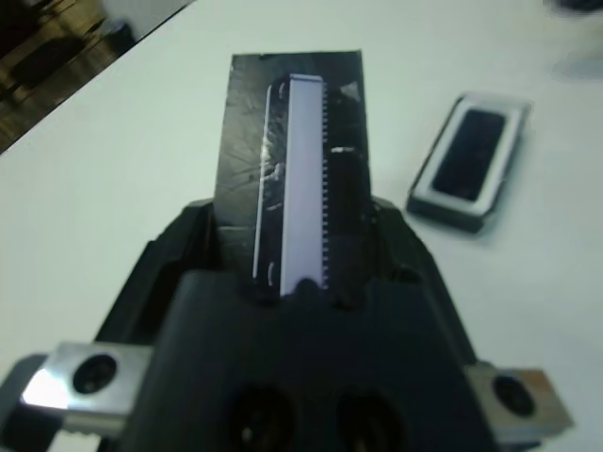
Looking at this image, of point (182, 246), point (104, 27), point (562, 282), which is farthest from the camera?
point (104, 27)

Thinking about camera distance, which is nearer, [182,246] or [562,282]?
[182,246]

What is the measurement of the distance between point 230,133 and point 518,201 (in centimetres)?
19.2

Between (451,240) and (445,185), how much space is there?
36mm

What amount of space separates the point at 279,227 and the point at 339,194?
0.024 meters

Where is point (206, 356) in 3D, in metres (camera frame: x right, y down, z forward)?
(-0.013, 0.021, 0.044)

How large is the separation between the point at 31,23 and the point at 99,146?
227.2cm

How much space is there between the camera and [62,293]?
23.3cm

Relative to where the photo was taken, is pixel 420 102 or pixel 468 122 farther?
pixel 420 102

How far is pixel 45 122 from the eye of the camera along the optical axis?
42.1 cm

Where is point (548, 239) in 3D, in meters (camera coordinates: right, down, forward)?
(0.160, 0.007, 0.166)

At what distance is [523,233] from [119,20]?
279.9cm

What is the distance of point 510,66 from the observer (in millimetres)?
251

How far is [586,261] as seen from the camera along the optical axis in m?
0.155

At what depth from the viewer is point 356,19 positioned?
1.181 feet

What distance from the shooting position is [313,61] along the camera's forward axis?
0.115 m

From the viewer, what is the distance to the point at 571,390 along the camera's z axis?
12.8 centimetres

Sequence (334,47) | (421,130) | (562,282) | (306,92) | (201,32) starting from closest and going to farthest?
(306,92) < (562,282) < (421,130) < (334,47) < (201,32)

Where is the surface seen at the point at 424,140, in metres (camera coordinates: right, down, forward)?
(0.114, -0.071, 0.228)

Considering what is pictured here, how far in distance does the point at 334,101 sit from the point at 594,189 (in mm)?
196

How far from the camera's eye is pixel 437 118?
0.237 m

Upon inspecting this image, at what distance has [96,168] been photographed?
1.051 feet

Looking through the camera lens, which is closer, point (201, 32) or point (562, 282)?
point (562, 282)
